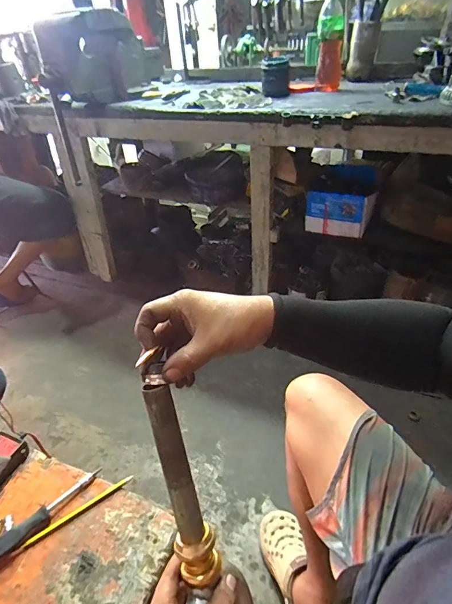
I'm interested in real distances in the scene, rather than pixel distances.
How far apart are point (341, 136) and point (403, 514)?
895 mm

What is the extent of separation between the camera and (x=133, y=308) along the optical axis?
1.730 meters

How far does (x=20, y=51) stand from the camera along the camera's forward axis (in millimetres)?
1677

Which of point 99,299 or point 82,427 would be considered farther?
point 99,299

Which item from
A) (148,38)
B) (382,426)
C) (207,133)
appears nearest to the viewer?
(382,426)

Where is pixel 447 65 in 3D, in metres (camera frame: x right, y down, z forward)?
(0.695, -0.745, 1.131)

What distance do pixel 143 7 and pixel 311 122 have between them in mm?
1495

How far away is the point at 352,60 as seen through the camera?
1.288 metres

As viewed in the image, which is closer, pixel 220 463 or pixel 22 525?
pixel 22 525

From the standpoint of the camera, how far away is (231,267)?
59.07 inches

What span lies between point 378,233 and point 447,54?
59.4cm

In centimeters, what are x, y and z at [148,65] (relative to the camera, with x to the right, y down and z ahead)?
(-30.3, -92.3, 141.6)

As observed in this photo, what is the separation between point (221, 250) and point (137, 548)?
1.180 m

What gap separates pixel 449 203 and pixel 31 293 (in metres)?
1.697

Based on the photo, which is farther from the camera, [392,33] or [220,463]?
[392,33]

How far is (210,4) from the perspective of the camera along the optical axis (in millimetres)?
1737

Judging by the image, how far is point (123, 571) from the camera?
0.491 meters

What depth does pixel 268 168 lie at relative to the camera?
3.775 ft

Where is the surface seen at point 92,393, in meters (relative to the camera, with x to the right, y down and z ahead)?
(-0.478, 0.327, 1.363)

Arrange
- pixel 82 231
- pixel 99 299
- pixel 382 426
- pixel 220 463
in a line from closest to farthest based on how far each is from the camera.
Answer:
pixel 382 426 < pixel 220 463 < pixel 82 231 < pixel 99 299

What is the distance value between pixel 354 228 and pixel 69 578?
1.107m

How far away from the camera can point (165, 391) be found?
1.272 feet

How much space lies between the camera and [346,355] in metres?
0.453
